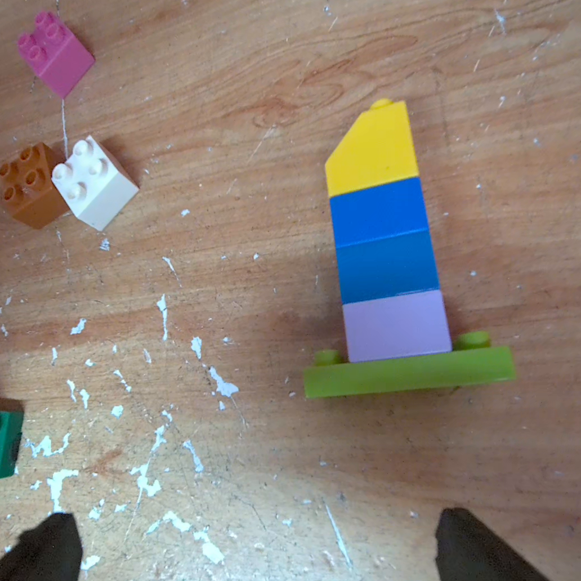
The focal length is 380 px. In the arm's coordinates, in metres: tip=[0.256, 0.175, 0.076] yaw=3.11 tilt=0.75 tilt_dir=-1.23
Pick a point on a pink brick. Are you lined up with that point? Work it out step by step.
Pink brick: pixel (56, 57)
Spot straight below the gripper: (310, 482)
Error right in the image ≈ -0.144 m
Error up in the image ≈ 0.217 m
Image right, in the arm's axes = (cos(yaw), sin(yaw)) = (cos(3.11), sin(3.11)) = (-1.000, 0.032)
Image up, in the arm's axes = (-sin(yaw), cos(yaw)) = (-0.032, -1.000)
Move = error right · image right + error up · image up = -0.144 · (-1.000, 0.032) + 0.217 · (-0.032, -1.000) = (0.137, -0.222) m
New position = tip + move = (0.256, 0.175) + (0.137, -0.222) = (0.393, -0.047) m
Length of the move = √(0.137² + (-0.222)²) = 0.261 m
Lined up (within 0.02 m)? 0.261 ≥ 0.02, so no
